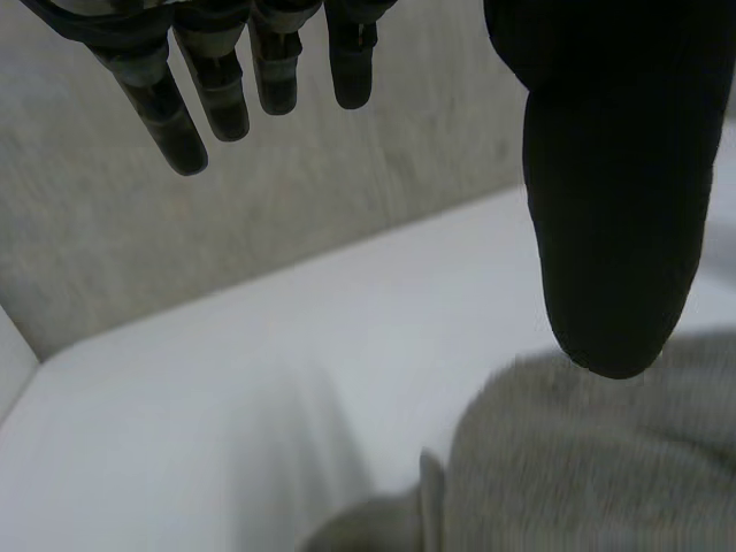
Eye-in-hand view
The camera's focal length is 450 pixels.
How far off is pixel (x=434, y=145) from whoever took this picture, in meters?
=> 0.720m.
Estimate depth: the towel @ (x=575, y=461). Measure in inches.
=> 11.5in.
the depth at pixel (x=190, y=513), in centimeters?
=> 33.0cm.
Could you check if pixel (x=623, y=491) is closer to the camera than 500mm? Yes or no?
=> Yes.
